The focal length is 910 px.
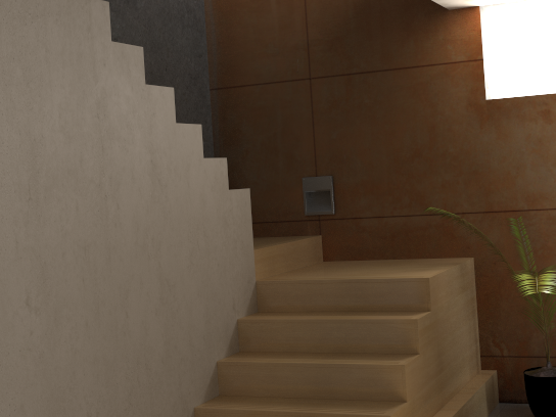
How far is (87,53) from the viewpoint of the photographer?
13.1 ft

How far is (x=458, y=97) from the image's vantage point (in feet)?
18.8

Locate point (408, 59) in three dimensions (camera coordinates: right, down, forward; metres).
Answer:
(0.85, -0.98, 5.87)

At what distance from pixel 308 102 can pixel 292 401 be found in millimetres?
2313

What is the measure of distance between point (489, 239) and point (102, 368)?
243cm

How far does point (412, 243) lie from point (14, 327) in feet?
9.99

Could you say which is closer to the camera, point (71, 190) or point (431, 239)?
point (71, 190)

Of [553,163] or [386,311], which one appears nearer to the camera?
[386,311]

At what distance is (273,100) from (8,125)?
9.74ft

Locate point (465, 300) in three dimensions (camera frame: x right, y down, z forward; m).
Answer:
(1.15, 0.57, 5.52)

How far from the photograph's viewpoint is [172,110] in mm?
4595

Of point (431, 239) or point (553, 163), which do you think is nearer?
point (553, 163)

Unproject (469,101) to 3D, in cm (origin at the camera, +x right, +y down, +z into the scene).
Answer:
(122, -68, 571)

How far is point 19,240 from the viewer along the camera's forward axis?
3.59 metres

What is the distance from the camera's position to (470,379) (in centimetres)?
553

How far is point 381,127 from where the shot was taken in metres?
5.98

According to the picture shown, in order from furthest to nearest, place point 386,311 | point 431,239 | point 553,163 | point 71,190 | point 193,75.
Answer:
point 193,75 → point 431,239 → point 553,163 → point 386,311 → point 71,190

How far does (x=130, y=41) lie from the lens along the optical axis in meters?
5.68

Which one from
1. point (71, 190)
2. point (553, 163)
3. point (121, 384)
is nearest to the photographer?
point (71, 190)

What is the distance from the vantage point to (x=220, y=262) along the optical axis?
4.96 metres

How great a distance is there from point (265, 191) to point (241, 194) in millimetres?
1178

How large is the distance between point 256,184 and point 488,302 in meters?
1.81

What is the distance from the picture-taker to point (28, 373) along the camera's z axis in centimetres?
361
